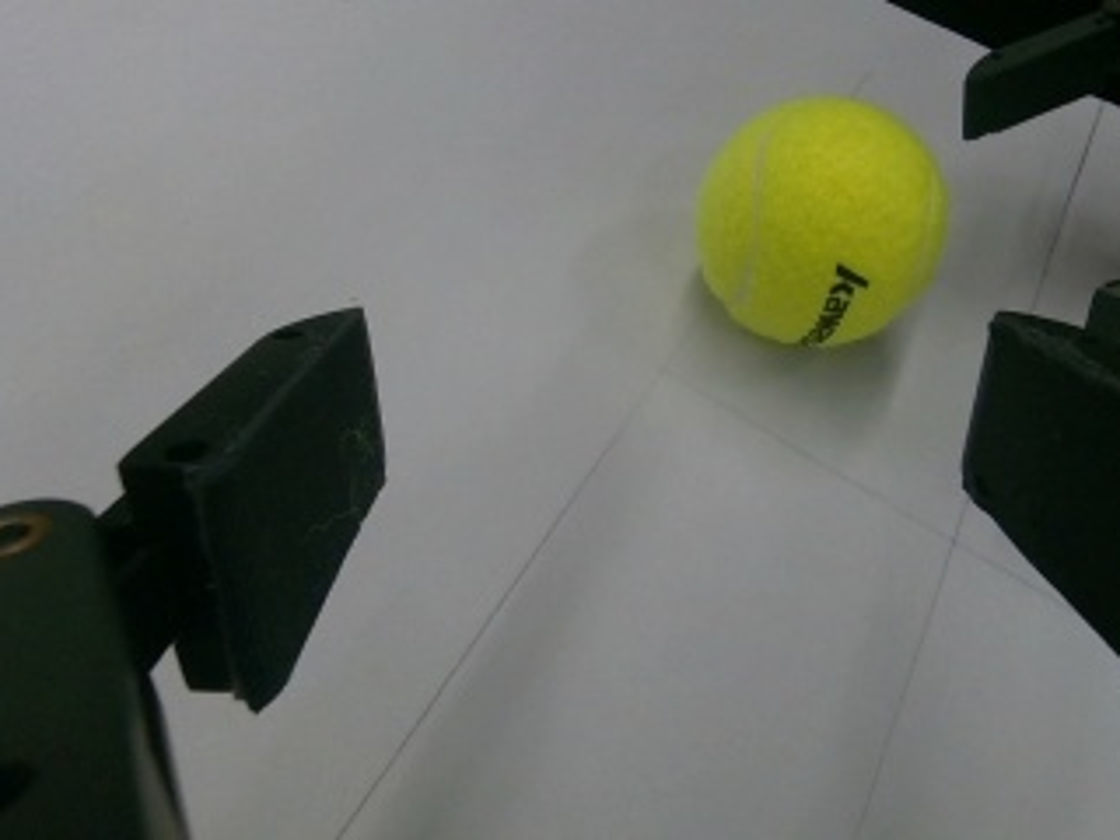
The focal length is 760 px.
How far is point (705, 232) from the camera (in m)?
0.203
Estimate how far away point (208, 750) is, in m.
0.148
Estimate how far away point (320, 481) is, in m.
0.086
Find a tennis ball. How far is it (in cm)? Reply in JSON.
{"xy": [824, 187], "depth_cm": 17.9}
